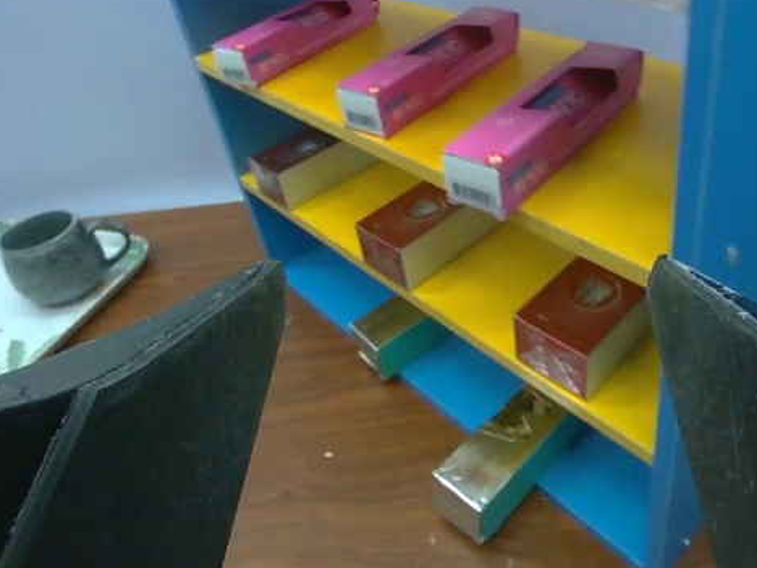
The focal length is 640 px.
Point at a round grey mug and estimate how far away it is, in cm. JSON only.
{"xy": [54, 254], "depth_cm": 69.2}
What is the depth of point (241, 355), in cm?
12.2
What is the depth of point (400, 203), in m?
0.512
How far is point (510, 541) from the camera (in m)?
0.463
